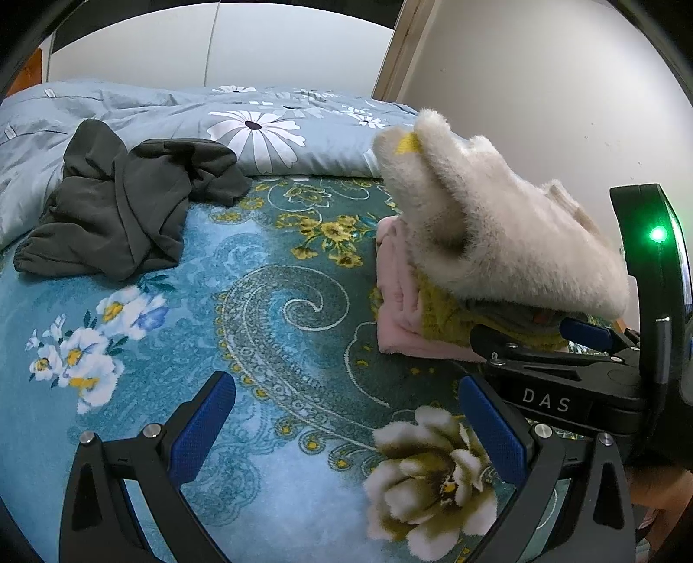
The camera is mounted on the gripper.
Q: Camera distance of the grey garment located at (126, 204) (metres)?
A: The depth is 0.264m.
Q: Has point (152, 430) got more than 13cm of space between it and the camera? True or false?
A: False.
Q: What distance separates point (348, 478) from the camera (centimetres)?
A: I'd estimate 19.3cm.
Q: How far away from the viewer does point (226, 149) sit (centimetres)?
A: It's 36.6cm away.
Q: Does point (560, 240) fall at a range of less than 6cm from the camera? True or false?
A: False.
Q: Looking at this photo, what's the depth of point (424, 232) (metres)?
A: Roughly 0.162m.
